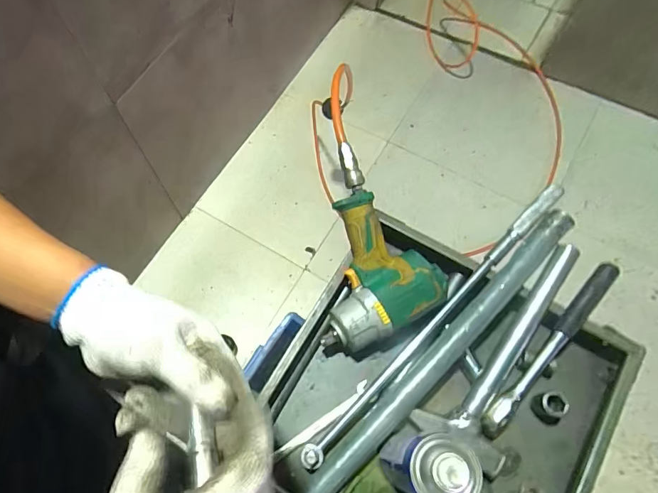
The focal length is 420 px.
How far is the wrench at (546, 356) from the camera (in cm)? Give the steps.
Opposite edges: (613, 263), (484, 434)
Real size parallel to the image plane ≈ 26.2 cm
Apparent size = √((613 − 484)² + (434 − 263)²) = 214 px
Distance = focal length × real size / apparent size = 420 × 26.2 / 214 = 51.4 cm
